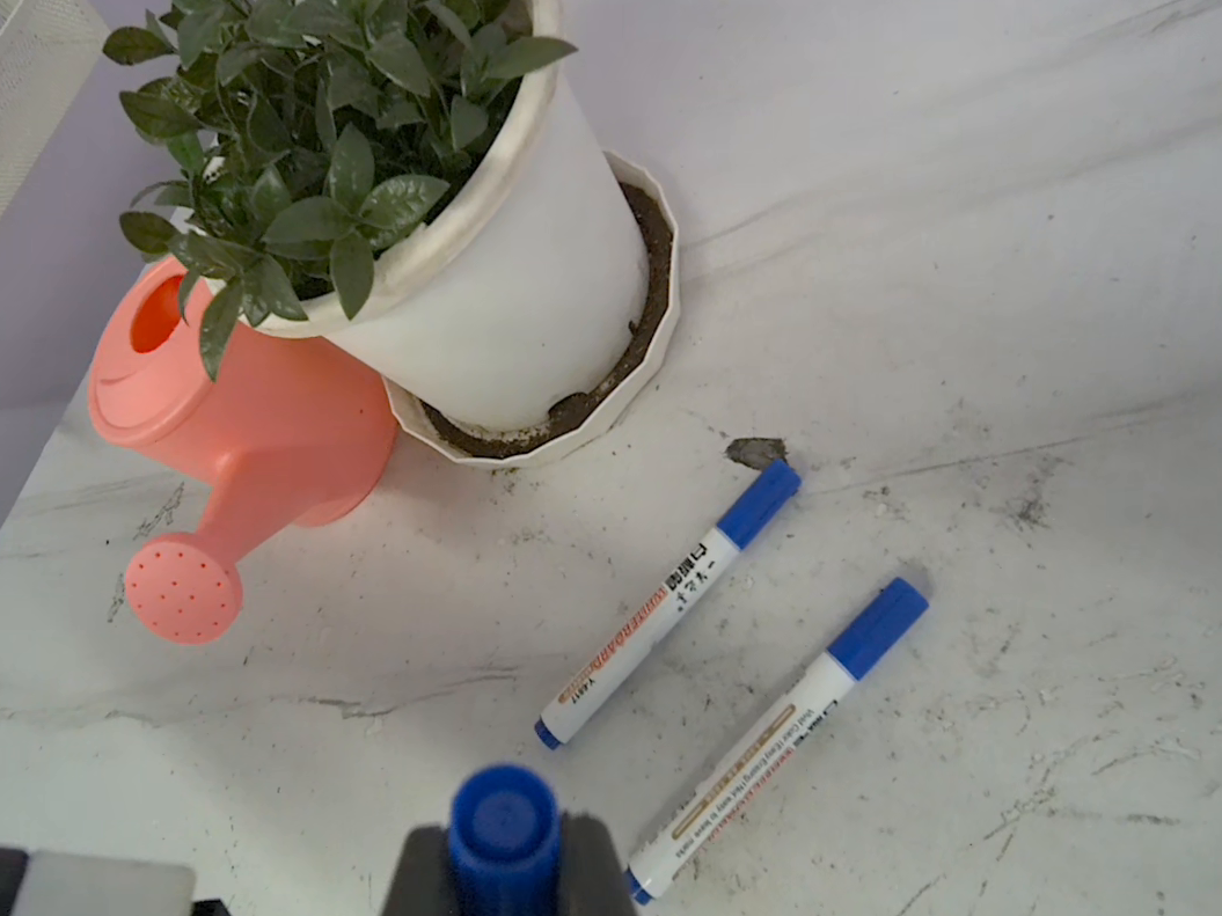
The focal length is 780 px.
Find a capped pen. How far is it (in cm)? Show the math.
Location: (665, 606)
Endpoints: (542, 740), (792, 470)
Apparent size = √((792 - 542)² + (740 - 470)²) = 368 px
Physical size ≈ 13.5 cm
Depth = focal length · physical size / apparent size = 780 · 13.5 / 368 = 28.6 cm
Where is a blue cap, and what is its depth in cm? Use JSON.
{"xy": [503, 818], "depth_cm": 8.3}
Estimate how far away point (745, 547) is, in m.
0.296
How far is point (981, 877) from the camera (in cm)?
23.2
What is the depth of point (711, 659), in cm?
29.3
